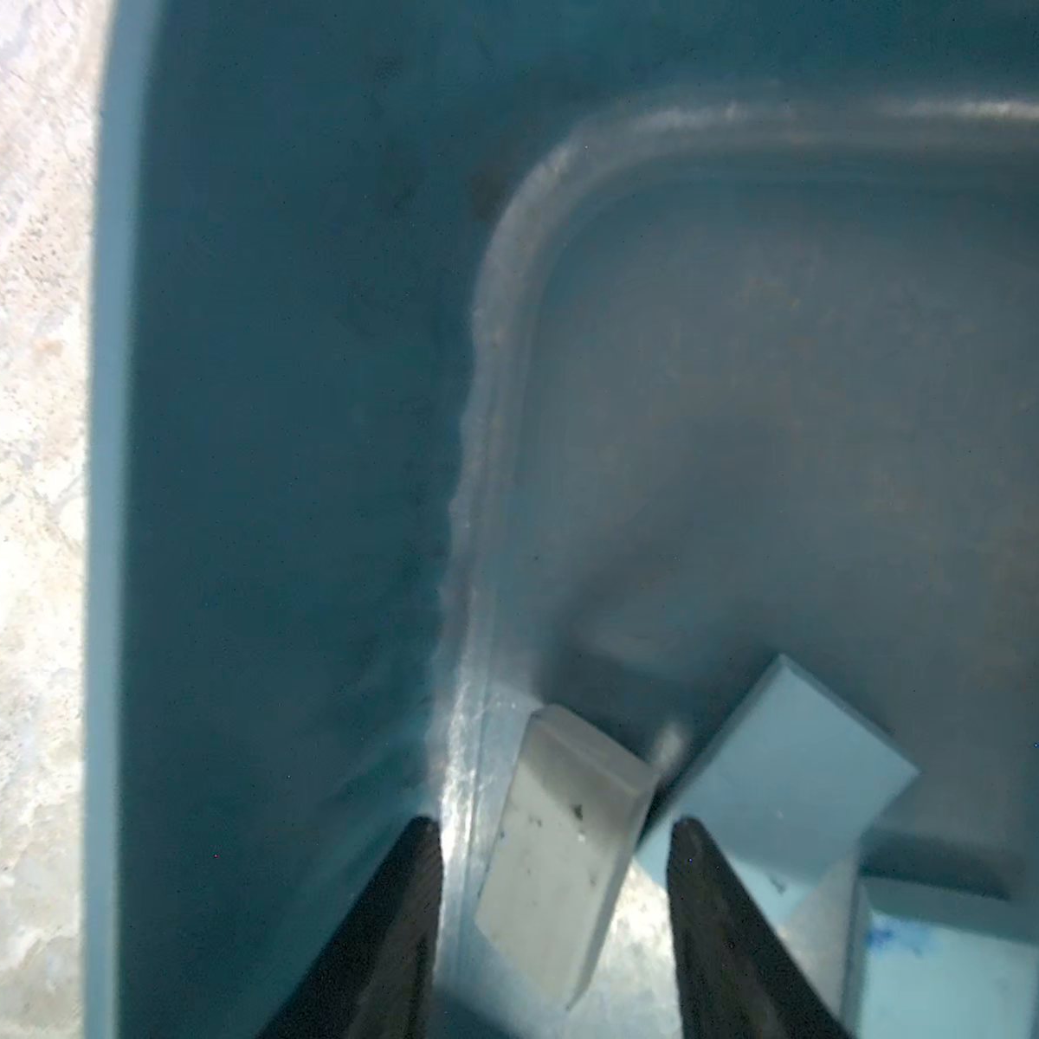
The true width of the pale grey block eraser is 2.5 centimetres.
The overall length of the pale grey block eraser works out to 5.0 centimetres.
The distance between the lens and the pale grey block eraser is 10.7 centimetres.
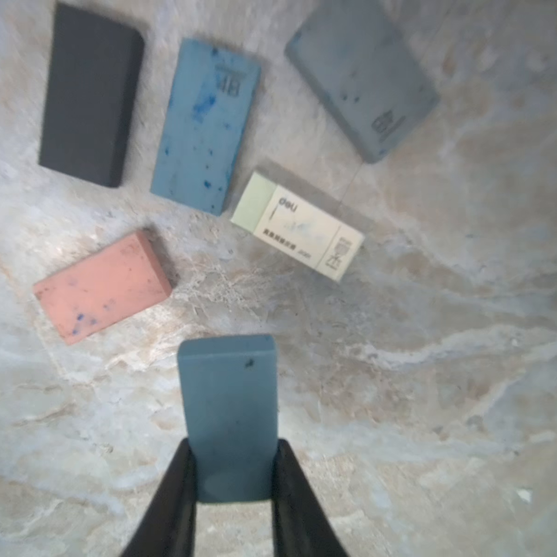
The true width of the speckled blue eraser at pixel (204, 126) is 2.5 centimetres.
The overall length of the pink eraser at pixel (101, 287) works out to 4.6 centimetres.
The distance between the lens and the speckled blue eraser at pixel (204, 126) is 9.8 centimetres.
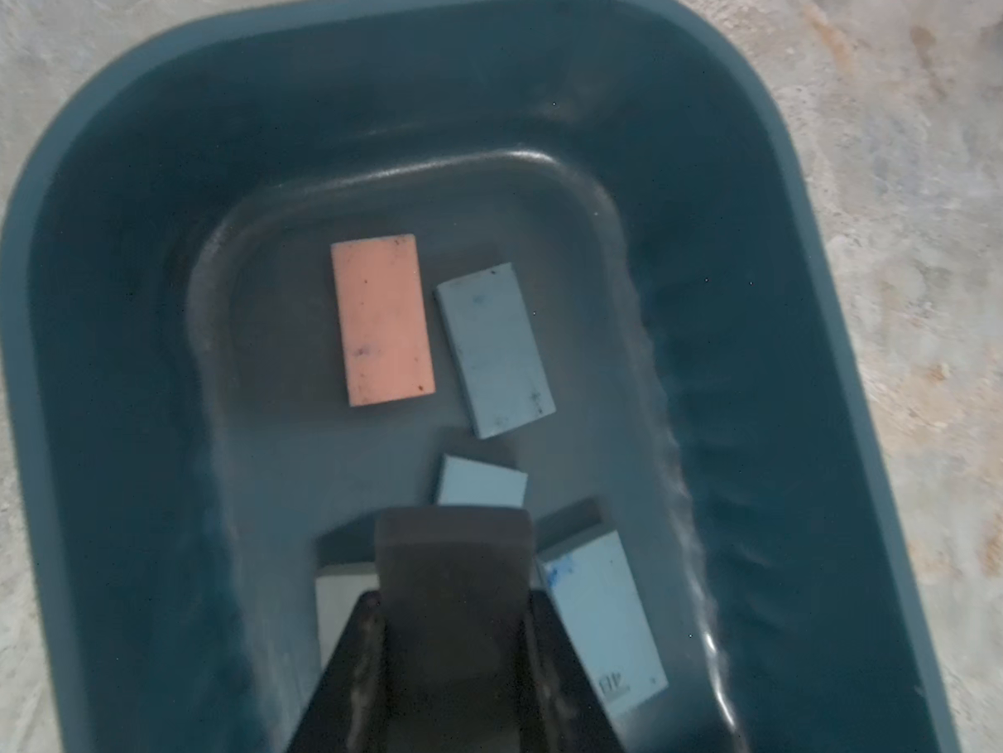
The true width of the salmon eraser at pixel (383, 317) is 2.4 centimetres.
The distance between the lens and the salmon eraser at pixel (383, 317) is 15.8 centimetres.
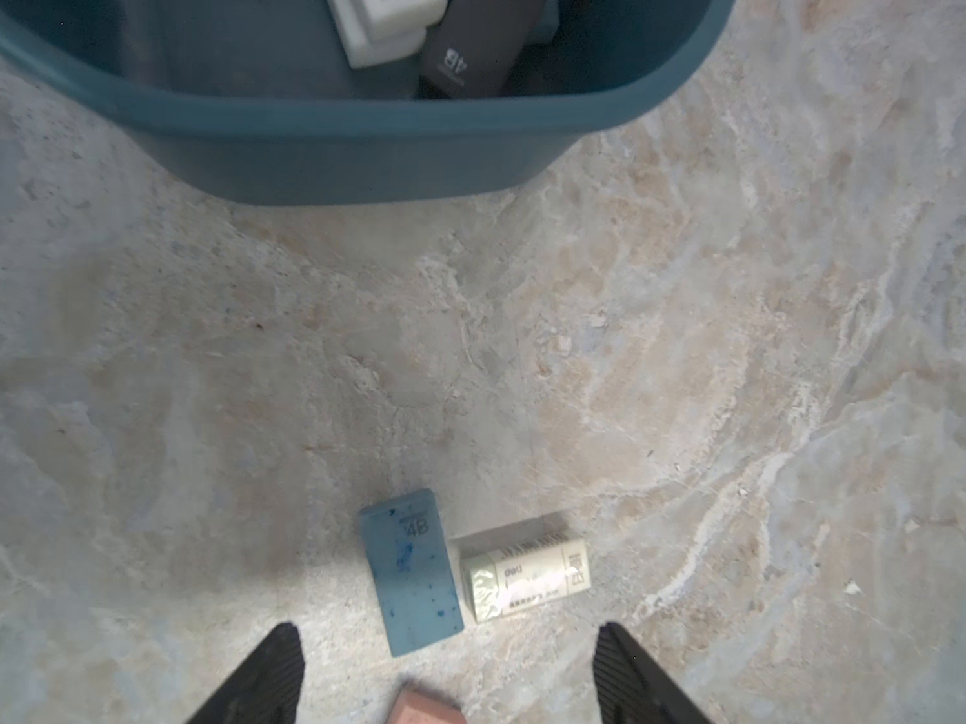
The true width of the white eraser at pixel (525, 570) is 1.9 centimetres.
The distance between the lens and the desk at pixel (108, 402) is 12.7 centimetres.
